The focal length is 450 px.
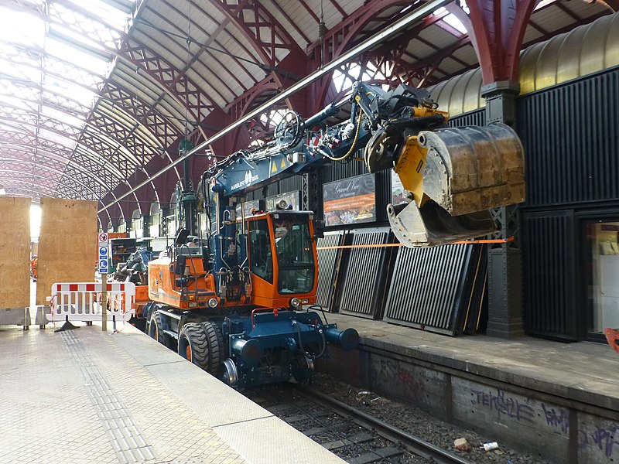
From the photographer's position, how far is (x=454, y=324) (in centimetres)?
884

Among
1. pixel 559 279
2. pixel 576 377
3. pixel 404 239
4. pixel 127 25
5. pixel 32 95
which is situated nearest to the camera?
pixel 404 239

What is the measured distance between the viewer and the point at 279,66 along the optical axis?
14703 millimetres

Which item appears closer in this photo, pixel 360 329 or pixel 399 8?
pixel 360 329

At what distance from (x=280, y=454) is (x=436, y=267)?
710 cm

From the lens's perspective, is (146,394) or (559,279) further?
(559,279)

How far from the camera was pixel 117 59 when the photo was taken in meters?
22.8

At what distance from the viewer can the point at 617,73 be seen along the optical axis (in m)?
7.69

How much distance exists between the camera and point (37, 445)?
3.55 m

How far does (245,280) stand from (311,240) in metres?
1.37

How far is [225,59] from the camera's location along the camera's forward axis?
1827 cm

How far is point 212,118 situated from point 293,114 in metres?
15.3

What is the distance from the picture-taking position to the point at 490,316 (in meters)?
8.85

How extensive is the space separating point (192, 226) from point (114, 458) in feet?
21.9

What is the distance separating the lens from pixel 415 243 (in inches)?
176

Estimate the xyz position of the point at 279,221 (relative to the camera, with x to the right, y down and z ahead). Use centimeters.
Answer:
(-50, -17, 760)

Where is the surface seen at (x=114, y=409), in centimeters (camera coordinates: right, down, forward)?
(-189, 172, 438)

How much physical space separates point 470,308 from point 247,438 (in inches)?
257

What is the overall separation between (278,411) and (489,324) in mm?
4449

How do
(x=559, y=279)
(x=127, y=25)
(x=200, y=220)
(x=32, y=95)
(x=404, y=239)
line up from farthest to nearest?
(x=32, y=95)
(x=127, y=25)
(x=200, y=220)
(x=559, y=279)
(x=404, y=239)

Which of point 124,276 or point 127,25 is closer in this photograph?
point 124,276

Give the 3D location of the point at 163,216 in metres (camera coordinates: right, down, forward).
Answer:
(-10.28, -1.06, 31.97)

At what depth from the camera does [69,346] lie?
7.21 m
